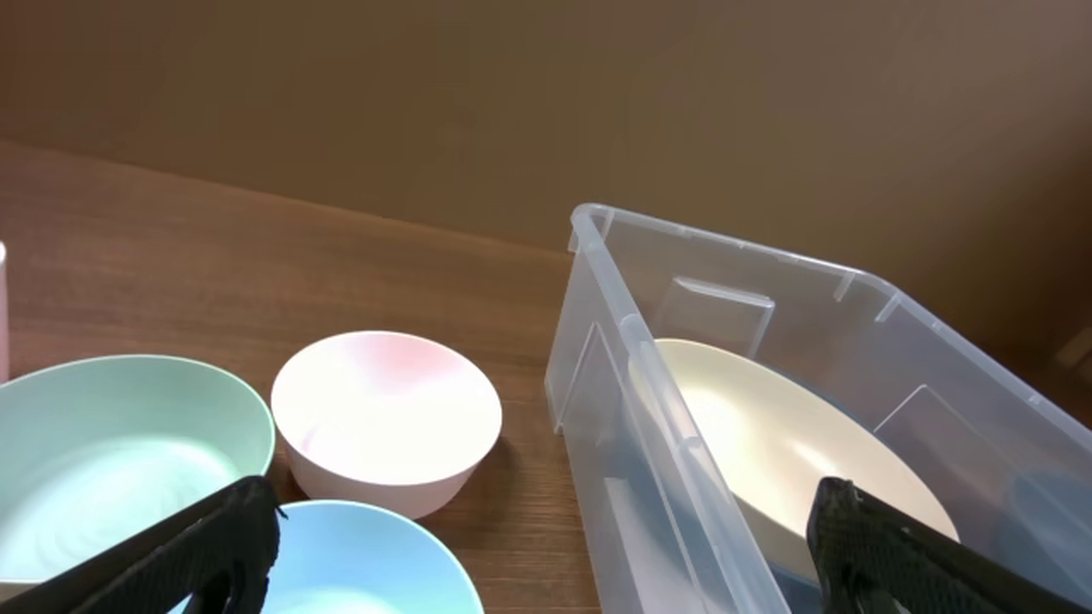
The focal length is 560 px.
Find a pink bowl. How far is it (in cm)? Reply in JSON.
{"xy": [384, 403], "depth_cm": 34.4}
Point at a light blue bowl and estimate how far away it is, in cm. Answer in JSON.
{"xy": [362, 563], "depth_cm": 23.9}
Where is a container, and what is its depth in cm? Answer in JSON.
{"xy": [669, 280], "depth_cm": 41.9}
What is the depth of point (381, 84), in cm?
52.6
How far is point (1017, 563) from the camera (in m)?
0.321
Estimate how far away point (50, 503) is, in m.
0.245
